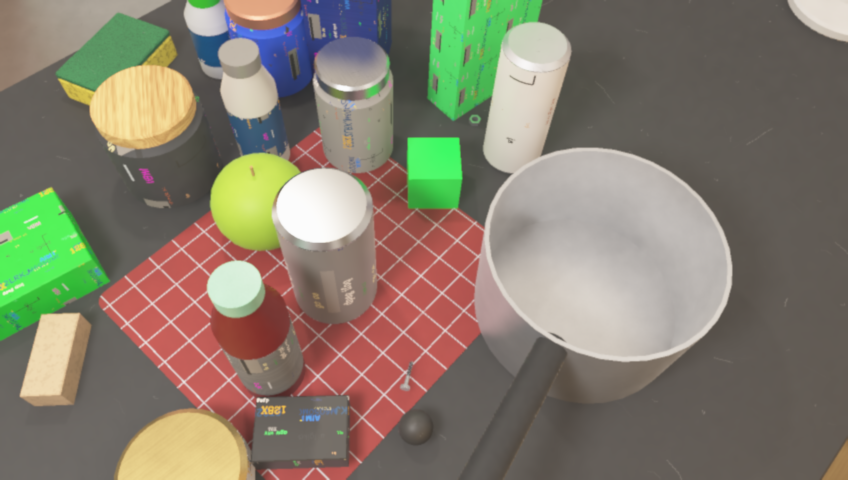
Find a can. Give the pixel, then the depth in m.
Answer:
[328, 243], 0.417 m

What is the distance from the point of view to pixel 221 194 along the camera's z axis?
0.502 metres

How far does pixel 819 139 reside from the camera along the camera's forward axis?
2.097ft

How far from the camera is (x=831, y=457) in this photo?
48.1 cm

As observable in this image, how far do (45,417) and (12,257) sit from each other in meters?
0.123

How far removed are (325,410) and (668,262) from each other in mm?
295

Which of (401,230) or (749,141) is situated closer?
(401,230)

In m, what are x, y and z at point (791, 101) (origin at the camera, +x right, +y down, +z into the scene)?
(0.370, -0.139, 0.664)

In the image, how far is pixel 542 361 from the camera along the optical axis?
0.406 metres

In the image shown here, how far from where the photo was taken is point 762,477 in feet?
1.549

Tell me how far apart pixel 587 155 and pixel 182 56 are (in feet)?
1.377

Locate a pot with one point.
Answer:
[590, 285]

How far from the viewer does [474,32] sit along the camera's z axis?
552 millimetres

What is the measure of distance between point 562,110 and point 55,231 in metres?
0.458

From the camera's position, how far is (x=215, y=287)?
37.5cm

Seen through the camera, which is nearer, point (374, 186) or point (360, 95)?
point (360, 95)

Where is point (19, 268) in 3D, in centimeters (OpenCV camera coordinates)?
(-30.2, 2.1, 49.3)

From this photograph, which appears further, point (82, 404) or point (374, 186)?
point (374, 186)

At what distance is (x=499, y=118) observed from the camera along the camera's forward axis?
0.551 meters
